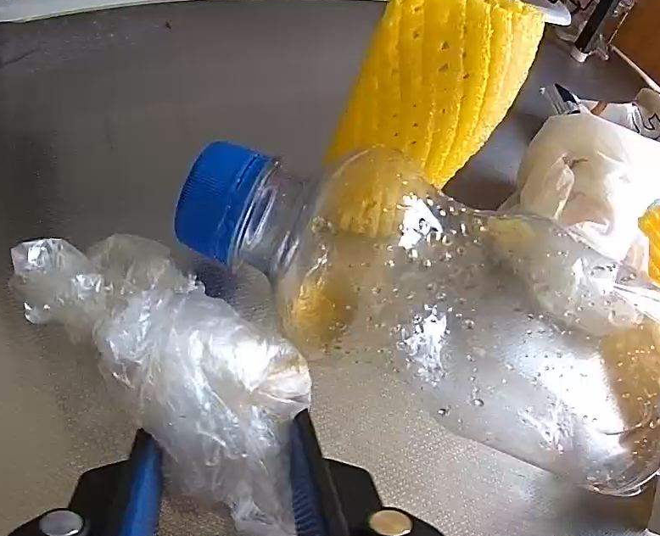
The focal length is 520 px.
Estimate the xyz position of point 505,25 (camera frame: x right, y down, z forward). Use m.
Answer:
(0.046, -0.060, 0.116)

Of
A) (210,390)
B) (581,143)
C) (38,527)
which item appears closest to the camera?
(38,527)

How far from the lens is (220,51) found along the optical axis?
221 mm

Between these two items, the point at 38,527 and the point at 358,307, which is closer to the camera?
the point at 38,527

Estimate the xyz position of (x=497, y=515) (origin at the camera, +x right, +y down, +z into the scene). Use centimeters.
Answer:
(5.3, 7.1, 13.7)

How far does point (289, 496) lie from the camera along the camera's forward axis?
4.31 inches

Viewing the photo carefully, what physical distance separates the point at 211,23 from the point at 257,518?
8.68 inches

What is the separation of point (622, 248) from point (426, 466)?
0.343 ft

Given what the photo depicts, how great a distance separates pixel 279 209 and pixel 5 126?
0.408 feet

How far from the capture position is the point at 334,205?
11.5cm

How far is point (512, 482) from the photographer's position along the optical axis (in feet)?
0.472

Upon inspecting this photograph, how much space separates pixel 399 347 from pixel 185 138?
0.387ft

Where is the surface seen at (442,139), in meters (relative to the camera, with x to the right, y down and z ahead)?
(0.032, -0.035, 0.138)

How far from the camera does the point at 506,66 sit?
123 mm

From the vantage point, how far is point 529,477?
0.481 feet

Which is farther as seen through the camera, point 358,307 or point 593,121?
point 593,121

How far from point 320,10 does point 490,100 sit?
175mm

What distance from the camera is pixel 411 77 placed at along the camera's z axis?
125 millimetres

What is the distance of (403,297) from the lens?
0.111 m

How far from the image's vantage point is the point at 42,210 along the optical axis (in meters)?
0.150

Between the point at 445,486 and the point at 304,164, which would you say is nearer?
the point at 445,486

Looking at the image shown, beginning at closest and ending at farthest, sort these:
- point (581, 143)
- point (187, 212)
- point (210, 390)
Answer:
1. point (210, 390)
2. point (187, 212)
3. point (581, 143)

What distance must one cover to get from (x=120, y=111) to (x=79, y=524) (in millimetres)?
160
